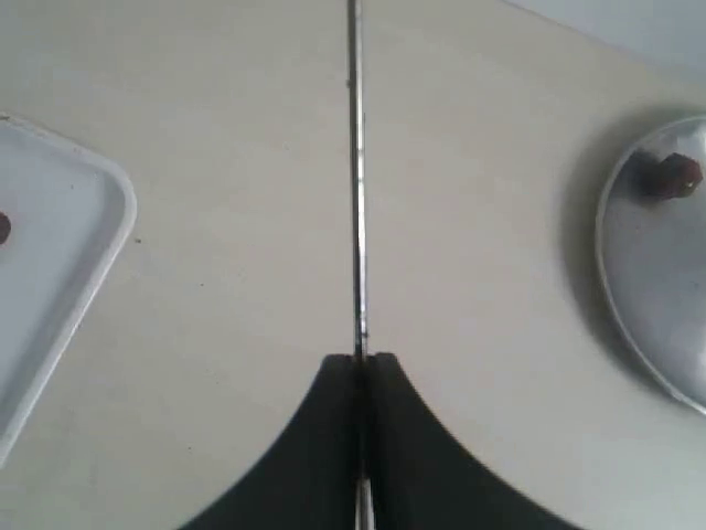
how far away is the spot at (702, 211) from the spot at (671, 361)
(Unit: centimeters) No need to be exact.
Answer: 10
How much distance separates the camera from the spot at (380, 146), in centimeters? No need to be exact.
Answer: 34
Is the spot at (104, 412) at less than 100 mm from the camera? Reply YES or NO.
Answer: NO.
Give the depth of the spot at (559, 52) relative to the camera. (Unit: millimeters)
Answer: 378
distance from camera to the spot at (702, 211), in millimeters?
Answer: 361
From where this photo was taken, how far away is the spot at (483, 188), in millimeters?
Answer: 345
